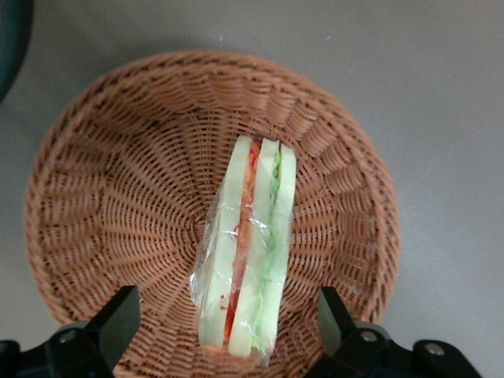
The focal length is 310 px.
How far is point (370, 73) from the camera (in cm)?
25.6
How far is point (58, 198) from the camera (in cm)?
25.0
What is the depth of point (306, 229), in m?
0.271
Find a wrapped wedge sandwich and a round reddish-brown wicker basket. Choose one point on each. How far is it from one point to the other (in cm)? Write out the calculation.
Wrapped wedge sandwich: pixel (246, 252), depth ≈ 19.6 cm
Round reddish-brown wicker basket: pixel (111, 198), depth ≈ 27.6 cm
Difference in the image plane ≈ 12.9 cm
Depth difference = 27.6 − 19.6 = 8.0 cm
Straight-line distance = √(difference in the image plane² + depth difference²) = √(12.9² + 8.0²) = 15.2 cm
